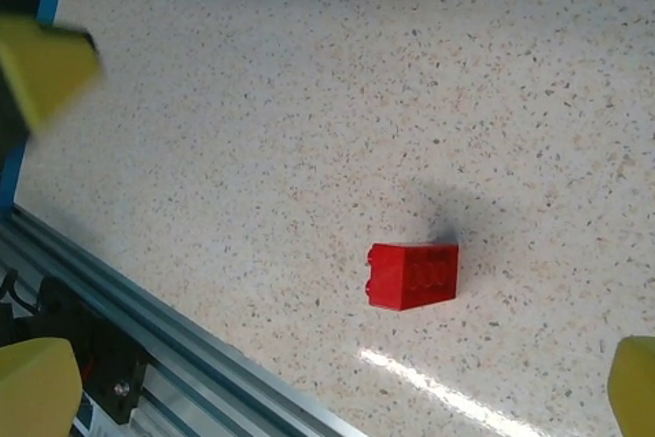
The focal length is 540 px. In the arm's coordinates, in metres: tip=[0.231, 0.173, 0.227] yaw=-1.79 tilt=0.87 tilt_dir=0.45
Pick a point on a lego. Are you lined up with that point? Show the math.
Lego: pixel (414, 274)
Going straight down, the gripper lands at: (601, 297)
Offset right in the picture ~ -0.079 m
Offset up in the picture ~ 0.012 m
Picture right, in the arm's axes = (cos(yaw), sin(yaw)) = (cos(-1.79), sin(-1.79)) = (-0.217, -0.976)
Picture up, in the arm's axes = (-sin(yaw), cos(yaw)) = (0.976, -0.217)
Move = offset right * picture right + offset up * picture up = -0.079 * (-0.217, -0.976) + 0.012 * (0.976, -0.217) = (0.029, 0.075) m
Target = tip + move = (0.231, 0.173) + (0.029, 0.075) = (0.260, 0.248) m
Distance to move = sqrt(0.029**2 + 0.075**2) = 0.080 m
Lined up (within 0.02 m)? 0.080 >= 0.02, so no
